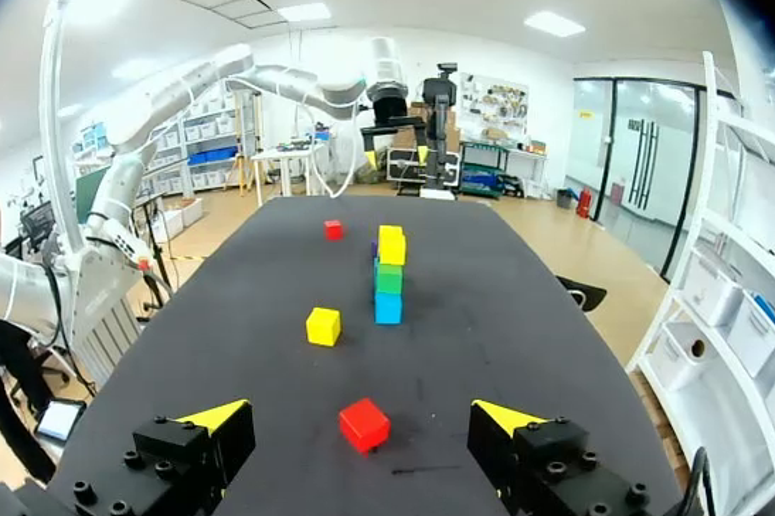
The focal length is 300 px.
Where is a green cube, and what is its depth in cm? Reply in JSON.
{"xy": [388, 275], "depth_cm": 36.6}
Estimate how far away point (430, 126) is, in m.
2.357
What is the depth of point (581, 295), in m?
0.856
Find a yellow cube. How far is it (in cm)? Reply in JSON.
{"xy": [323, 323], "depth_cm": 33.2}
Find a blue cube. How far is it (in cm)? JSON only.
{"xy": [388, 304], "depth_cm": 37.0}
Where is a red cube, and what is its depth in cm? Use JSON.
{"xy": [364, 423], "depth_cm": 22.8}
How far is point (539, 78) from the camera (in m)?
3.268
